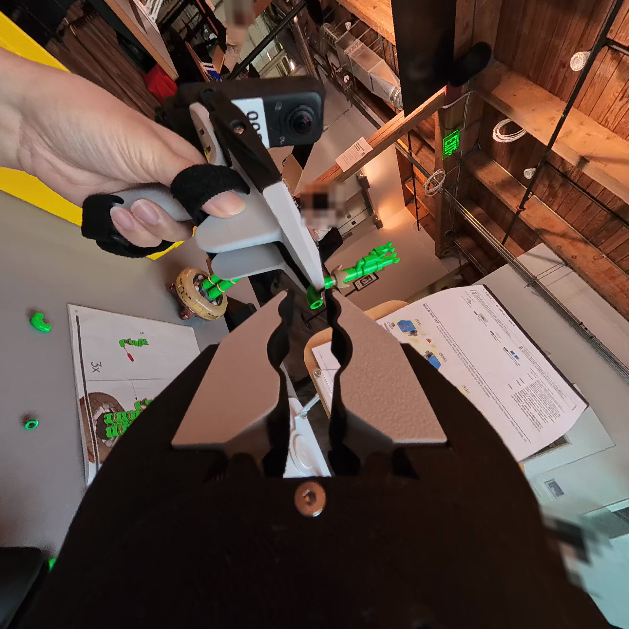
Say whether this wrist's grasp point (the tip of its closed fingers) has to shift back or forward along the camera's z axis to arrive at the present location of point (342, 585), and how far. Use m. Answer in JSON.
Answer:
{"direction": "back", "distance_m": 0.113}

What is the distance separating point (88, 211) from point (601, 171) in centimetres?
362.0

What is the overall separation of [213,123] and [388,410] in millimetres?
181

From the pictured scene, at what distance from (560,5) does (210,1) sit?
5356mm

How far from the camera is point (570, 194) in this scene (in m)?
3.079

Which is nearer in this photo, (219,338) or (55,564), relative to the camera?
(55,564)

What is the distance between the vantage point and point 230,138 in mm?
151

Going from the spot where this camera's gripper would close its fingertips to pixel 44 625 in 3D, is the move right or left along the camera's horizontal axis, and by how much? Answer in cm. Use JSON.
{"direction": "left", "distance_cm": 3.9}

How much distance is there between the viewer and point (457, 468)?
0.058 meters

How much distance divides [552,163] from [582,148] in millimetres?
744

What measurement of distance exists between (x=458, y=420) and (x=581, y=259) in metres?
4.563

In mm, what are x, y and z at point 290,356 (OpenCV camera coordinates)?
(-238, 414, 2578)

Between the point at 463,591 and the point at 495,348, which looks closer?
the point at 463,591

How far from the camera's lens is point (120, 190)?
170 millimetres

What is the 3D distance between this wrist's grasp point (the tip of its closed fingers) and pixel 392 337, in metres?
0.067

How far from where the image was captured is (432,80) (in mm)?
2868

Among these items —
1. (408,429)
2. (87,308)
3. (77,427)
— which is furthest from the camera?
(87,308)

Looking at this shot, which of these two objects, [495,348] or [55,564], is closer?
[55,564]

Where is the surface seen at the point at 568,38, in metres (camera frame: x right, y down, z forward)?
(2.152, -2.338, 2.238)

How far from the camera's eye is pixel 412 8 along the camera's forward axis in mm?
2272

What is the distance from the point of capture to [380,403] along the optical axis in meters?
0.073

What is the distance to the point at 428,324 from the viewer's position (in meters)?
0.480

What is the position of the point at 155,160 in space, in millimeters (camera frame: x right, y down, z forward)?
(-87, -85, 145)

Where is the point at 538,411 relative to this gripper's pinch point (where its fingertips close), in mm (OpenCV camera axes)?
(345, 162, 252)

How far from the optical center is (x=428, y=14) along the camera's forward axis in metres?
2.352

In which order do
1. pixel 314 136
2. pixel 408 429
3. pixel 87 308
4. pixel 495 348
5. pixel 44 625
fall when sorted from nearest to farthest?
pixel 44 625 < pixel 408 429 < pixel 314 136 < pixel 87 308 < pixel 495 348

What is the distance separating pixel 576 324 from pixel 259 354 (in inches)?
182.56
